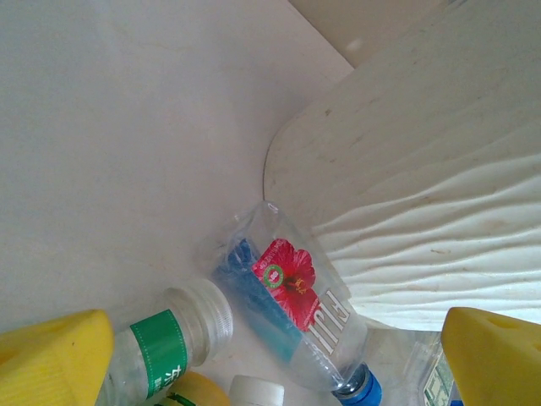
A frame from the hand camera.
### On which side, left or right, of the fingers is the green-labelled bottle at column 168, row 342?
left

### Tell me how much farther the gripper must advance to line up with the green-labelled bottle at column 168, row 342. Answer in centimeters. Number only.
3.2

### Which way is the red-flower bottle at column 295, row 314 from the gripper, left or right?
right

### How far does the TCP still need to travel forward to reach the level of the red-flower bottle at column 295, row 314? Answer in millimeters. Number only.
74

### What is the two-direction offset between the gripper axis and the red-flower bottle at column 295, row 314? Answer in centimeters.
right by 1.2, down by 6.8

